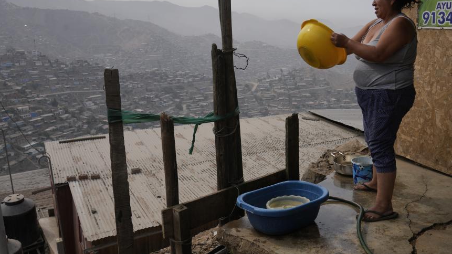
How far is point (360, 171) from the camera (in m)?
3.812
